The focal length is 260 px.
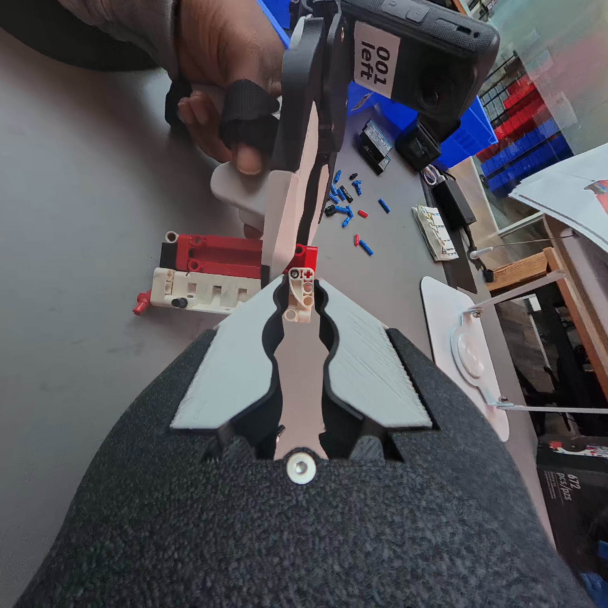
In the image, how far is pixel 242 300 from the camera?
6.16 inches

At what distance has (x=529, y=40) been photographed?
370.0cm

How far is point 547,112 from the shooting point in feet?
11.603

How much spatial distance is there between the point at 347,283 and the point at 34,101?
0.268 m

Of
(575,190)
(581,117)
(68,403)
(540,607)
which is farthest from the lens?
(581,117)

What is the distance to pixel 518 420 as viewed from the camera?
1.354 ft

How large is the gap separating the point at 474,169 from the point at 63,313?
522.1cm

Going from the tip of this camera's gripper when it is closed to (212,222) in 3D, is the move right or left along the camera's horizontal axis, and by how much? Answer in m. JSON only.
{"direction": "left", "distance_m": 0.074}

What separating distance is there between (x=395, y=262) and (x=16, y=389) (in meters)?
0.363

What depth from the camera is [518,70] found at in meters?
3.845

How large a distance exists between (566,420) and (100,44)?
8.416 feet

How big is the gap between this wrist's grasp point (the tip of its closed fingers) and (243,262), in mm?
42

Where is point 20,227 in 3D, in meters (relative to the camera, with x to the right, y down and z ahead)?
(-0.153, -0.041, 0.138)

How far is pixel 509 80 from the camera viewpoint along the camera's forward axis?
3.954 m

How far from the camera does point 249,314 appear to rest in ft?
0.338

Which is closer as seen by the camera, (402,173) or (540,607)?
(540,607)

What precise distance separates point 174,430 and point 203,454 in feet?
0.035

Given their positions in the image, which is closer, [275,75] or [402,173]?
[275,75]

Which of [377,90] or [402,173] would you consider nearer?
[377,90]

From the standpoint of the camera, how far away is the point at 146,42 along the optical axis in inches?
6.59

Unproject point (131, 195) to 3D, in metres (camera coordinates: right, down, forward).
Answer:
(-0.119, -0.075, 0.177)

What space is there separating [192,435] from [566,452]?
0.572 m

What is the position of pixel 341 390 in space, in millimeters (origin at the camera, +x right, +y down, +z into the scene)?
(11, 25, 72)

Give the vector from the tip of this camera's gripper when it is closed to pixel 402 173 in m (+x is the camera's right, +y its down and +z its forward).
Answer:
(0.180, -0.223, 0.312)

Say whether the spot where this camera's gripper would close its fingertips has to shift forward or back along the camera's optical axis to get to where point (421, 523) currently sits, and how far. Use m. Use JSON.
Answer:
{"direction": "back", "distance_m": 0.108}

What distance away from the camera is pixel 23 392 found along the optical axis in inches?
4.70

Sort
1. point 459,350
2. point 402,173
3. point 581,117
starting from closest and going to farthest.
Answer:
point 459,350 < point 402,173 < point 581,117
